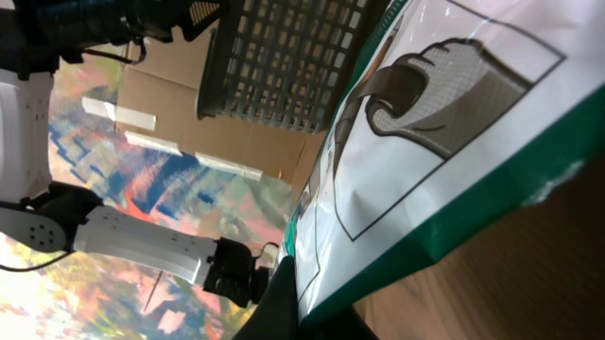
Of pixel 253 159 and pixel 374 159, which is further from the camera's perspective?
pixel 253 159

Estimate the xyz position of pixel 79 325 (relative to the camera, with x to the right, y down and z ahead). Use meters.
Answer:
(-0.940, 0.672, 1.298)

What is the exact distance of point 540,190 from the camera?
4.5 cm

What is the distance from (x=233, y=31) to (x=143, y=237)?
1.186 feet

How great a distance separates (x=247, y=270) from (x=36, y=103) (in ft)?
1.223

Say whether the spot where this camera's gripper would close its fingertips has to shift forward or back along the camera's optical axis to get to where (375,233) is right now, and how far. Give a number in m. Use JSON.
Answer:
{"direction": "back", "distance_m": 0.033}

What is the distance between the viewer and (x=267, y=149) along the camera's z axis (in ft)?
3.365

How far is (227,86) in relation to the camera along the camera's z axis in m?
0.562

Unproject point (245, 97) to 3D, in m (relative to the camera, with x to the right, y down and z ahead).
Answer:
(-0.102, -0.132, 0.574)

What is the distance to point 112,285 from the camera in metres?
1.238

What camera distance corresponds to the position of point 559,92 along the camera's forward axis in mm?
42

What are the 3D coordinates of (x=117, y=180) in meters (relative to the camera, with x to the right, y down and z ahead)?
(-0.631, 0.043, 1.056)

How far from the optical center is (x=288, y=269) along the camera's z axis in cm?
8.1

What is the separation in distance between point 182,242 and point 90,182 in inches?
31.27

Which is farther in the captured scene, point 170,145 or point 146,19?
point 170,145

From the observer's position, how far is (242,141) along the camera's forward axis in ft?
3.316

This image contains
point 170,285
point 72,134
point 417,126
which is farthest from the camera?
point 170,285

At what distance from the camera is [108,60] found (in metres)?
0.910

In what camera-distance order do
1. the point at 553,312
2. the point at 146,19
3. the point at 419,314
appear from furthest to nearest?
the point at 146,19 > the point at 419,314 > the point at 553,312

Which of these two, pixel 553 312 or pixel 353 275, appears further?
pixel 553 312

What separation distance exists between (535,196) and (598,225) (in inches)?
5.29

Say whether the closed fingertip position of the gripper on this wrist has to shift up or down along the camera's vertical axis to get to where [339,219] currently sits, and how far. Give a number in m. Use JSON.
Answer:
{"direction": "up", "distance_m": 0.023}

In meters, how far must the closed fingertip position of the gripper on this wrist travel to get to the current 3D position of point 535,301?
0.135

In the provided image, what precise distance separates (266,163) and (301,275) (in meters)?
0.978

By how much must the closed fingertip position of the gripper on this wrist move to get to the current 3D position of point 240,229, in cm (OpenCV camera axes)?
(-22.0, 19.1, 104.6)

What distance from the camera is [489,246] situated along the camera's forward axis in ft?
0.616

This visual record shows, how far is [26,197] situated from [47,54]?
7.71 inches
